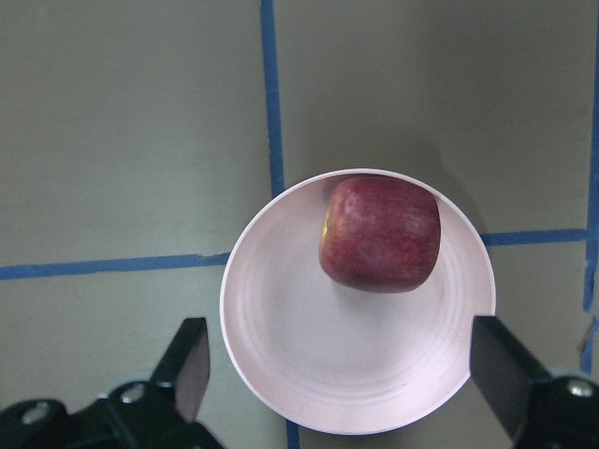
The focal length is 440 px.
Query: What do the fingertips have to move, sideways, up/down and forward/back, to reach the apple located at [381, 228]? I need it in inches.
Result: right by 1.1, then up by 0.6, then forward by 3.9
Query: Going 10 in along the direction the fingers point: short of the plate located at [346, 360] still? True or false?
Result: false
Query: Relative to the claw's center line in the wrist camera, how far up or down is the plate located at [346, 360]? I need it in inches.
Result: down by 4.2
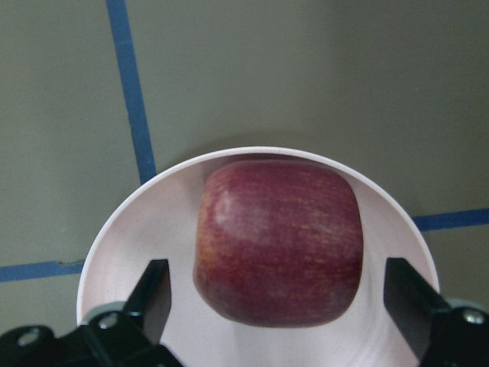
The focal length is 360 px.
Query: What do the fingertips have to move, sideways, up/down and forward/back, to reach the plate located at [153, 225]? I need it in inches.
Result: left by 2.6, then up by 0.3, then forward by 1.5
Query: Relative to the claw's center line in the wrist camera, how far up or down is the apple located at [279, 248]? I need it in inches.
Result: up by 0.8
